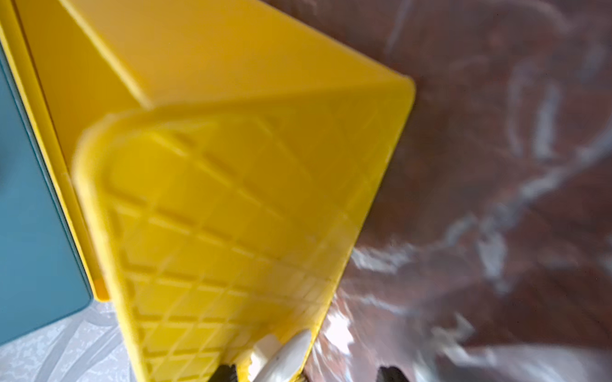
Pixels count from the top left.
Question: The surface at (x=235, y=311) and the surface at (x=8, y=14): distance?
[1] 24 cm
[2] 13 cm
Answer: 2

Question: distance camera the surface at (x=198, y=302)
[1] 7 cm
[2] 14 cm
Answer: 1

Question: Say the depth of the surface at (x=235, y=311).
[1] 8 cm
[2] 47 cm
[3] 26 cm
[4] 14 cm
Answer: 1

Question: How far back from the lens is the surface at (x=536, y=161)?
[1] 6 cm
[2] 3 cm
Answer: 1

